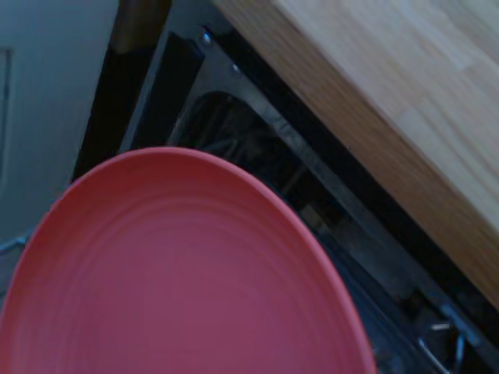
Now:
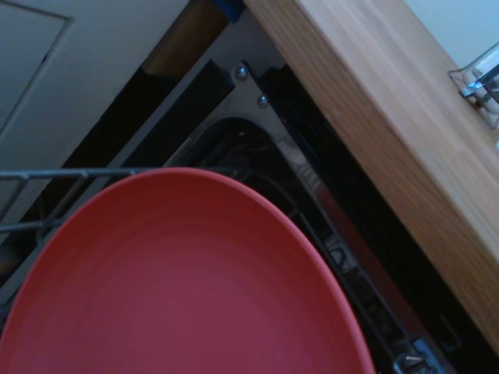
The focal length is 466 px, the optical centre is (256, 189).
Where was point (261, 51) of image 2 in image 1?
[220, 12]
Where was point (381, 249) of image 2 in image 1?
[386, 212]
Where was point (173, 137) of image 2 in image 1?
[162, 116]
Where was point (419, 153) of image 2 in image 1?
[401, 122]
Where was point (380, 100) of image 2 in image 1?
[348, 67]
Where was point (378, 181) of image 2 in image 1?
[362, 157]
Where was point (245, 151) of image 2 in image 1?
[239, 113]
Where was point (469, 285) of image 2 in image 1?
[473, 259]
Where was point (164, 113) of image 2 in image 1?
[146, 93]
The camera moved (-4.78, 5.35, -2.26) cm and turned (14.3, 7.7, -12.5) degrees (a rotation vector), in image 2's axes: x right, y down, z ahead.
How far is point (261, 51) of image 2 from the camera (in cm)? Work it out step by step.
Match in image 1: (220, 12)
Lens distortion: small
Corrected for the turn = (220, 12) rotated by (-14.3, -7.7, 12.5) degrees = (186, 124)
Shift in x = 186 - 261 = -75 px
Pixels from centre = 186 - 256 = -70 px
Depth = (focal length * move right - pixels from centre * move ahead) / shift = (466 * (-4.78) - (-70) * (-2.26)) / (-75) = (-2227.48 - 158.2) / (-75) = -2385.68 / (-75) = 31.8 cm
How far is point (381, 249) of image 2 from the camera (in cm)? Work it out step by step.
Match in image 1: (386, 212)
Lens distortion: small
Corrected for the turn = (386, 212) rotated by (-14.3, -7.7, 12.5) degrees = (305, 352)
Shift in y = 352 - 249 = 103 px
Pixels from centre = 352 - 189 = 163 px
Depth = (focal length * move down - pixels from centre * move ahead) / shift = (466 * 5.35 - 163 * (-2.26)) / 103 = (2493.1 - (-368.38)) / 103 = 2861.48 / 103 = 27.8 cm
